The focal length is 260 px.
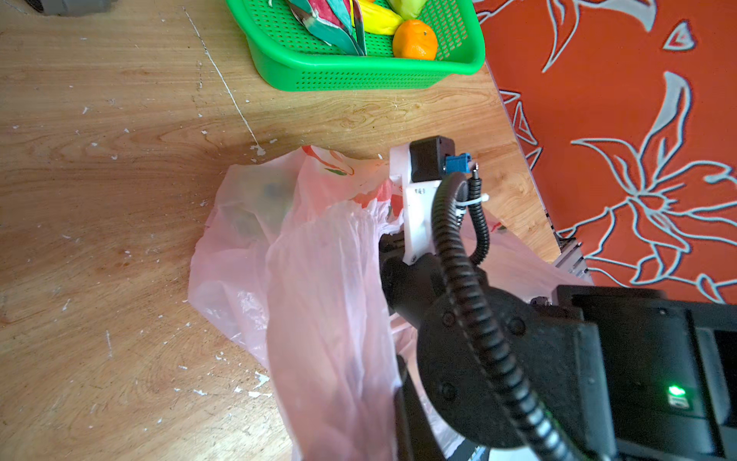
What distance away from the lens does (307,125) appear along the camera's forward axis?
34.6cm

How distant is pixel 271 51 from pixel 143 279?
23.0cm

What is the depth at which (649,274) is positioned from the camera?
21.44 inches

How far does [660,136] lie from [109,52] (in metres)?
0.820

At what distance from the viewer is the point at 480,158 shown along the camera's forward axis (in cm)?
51.3

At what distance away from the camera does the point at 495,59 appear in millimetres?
652

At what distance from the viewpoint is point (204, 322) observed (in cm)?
25.2

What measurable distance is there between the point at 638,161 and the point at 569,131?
134 mm

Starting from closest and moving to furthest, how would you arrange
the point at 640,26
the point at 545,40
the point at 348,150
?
the point at 348,150
the point at 640,26
the point at 545,40

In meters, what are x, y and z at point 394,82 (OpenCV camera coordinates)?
(0.034, -0.201, 0.395)

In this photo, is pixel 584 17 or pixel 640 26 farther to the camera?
pixel 584 17

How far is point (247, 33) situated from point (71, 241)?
8.97 inches

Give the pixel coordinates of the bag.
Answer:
[319,279]

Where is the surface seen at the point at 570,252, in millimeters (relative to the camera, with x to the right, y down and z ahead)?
(467, 66, 610)

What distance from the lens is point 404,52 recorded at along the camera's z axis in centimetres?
41.9

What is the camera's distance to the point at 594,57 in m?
0.510

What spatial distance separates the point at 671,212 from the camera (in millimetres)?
491

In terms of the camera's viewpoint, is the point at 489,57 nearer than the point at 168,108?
No
